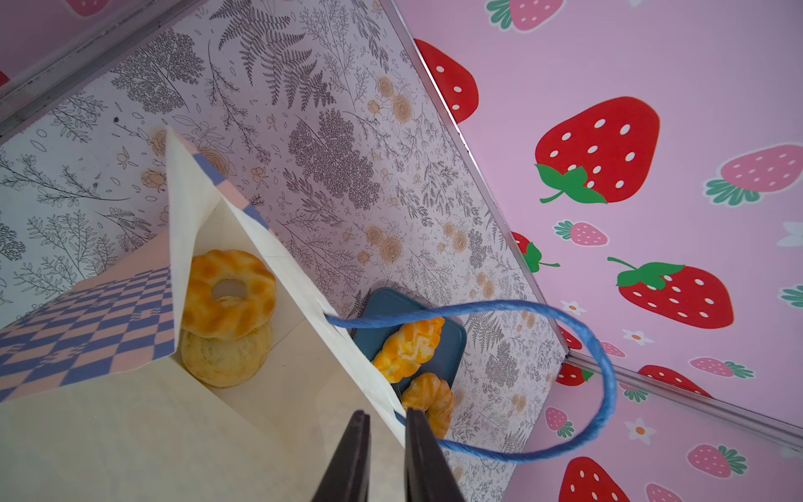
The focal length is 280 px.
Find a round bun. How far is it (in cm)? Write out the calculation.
Position in the image: (210, 319)
Edges: (224, 339), (239, 250)
Span in pixels = √((239 − 224)² + (339 − 250)²) = 90 px
Physical span ≈ 9.5 cm
Depth = focal length × physical span / span in pixels = 280 × 9.5 / 90 = 29.6 cm
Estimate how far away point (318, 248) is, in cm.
40.6
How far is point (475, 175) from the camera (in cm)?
57.0
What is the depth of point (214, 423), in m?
0.26
